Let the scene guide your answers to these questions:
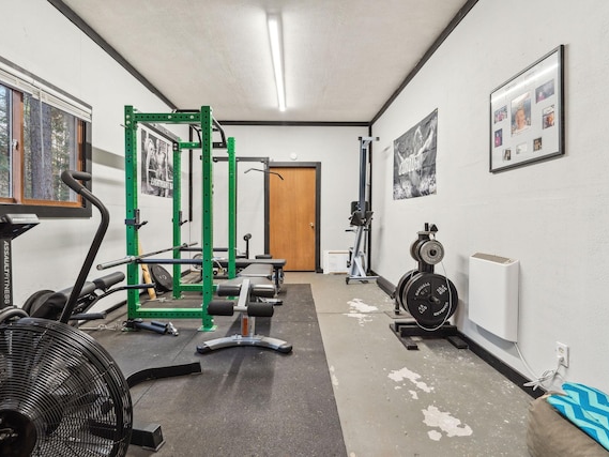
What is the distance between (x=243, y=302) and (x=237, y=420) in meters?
0.81

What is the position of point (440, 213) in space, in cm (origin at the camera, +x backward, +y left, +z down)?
(-299, -135, -15)

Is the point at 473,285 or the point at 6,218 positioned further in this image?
the point at 473,285

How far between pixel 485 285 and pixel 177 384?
220cm

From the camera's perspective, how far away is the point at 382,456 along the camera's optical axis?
1345mm

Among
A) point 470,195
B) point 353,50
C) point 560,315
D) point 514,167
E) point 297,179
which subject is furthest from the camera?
point 297,179

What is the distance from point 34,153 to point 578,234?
3.68 m

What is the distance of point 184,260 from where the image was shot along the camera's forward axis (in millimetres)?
2890

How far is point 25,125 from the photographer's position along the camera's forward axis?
2167mm

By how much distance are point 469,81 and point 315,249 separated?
3853 mm

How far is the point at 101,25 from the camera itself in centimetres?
275

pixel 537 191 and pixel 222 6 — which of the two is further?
pixel 222 6

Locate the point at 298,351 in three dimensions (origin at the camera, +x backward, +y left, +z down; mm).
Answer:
(-2355, 57, 983)

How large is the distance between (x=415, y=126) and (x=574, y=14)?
203cm

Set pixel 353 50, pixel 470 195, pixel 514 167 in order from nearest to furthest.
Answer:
1. pixel 514 167
2. pixel 470 195
3. pixel 353 50

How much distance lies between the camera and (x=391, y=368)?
2.13 meters

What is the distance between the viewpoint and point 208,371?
2.01 metres

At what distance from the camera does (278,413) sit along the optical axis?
160 cm

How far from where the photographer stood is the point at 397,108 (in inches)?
168

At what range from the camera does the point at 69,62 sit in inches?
101

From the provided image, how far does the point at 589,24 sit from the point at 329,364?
2.45 metres

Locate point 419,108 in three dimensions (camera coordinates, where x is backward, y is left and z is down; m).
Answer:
(-3.53, -1.34, -1.42)

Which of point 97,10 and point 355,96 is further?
point 355,96
